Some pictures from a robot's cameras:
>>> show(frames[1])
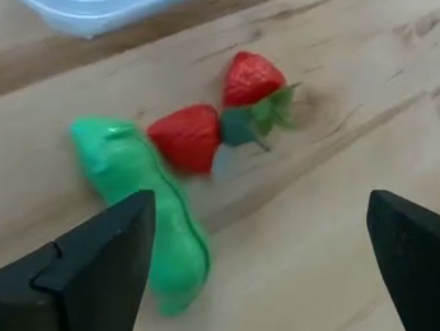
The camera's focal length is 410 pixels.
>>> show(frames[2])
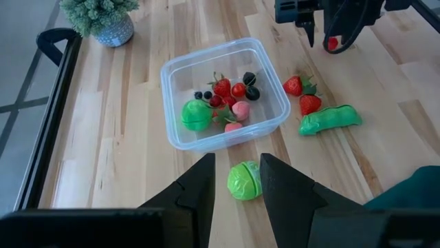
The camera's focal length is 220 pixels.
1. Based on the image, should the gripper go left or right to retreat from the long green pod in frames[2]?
left
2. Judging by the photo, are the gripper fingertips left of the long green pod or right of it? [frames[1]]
right
